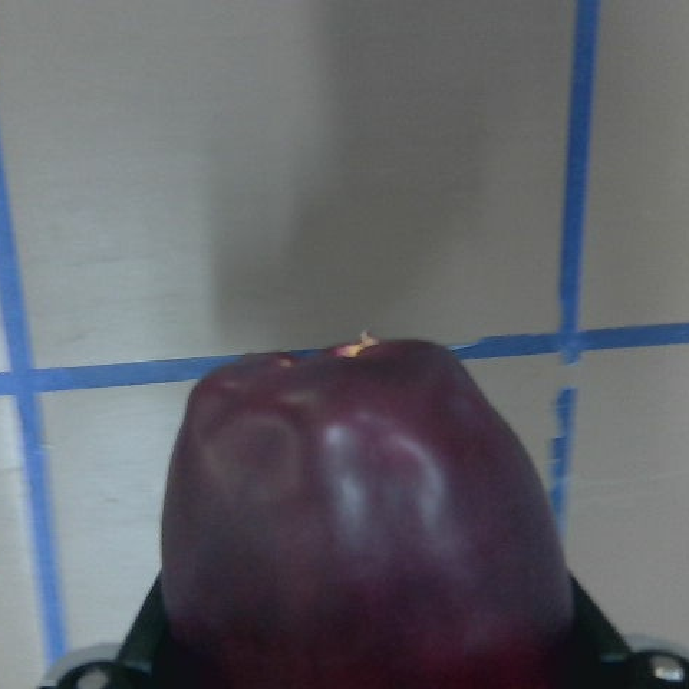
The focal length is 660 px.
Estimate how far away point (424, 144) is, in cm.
27.8
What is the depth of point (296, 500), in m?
0.127
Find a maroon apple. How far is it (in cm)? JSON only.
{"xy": [362, 538], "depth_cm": 12.4}
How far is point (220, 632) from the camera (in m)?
0.126
